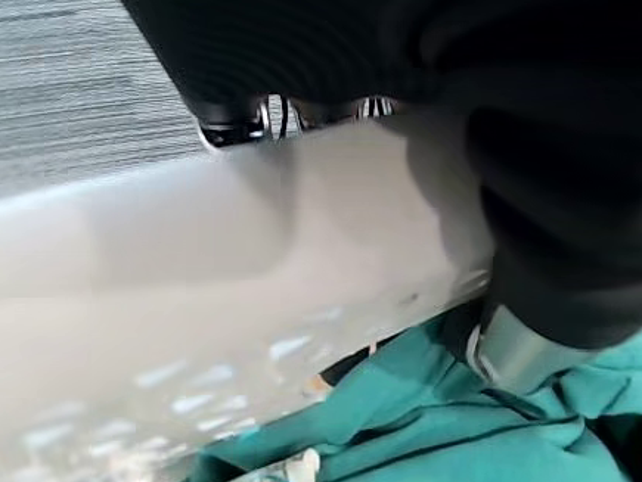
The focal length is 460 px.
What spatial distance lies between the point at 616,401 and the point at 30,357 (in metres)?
0.132

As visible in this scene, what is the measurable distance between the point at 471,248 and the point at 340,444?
0.243 ft

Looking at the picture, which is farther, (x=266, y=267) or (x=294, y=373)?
(x=294, y=373)

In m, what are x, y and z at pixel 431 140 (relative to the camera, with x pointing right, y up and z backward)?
(0.018, 0.016, -0.075)

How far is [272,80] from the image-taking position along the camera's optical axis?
8.0 centimetres

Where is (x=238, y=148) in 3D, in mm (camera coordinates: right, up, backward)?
(-12, 13, -72)

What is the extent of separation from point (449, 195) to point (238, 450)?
90 mm

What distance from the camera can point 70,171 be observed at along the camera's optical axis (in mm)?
610

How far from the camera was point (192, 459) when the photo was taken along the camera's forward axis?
0.417ft

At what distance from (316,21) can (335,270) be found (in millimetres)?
33

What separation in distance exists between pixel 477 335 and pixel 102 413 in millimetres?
72

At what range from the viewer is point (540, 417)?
4.68 inches

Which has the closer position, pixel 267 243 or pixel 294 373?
pixel 267 243

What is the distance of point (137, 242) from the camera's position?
0.065 m

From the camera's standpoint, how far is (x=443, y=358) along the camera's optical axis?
11.1 cm

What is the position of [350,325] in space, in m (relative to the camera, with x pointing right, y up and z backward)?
(0.005, -0.015, -0.080)

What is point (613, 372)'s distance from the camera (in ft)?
0.377

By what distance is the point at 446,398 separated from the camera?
11.8cm

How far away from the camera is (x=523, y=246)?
64mm

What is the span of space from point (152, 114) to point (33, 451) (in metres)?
0.608
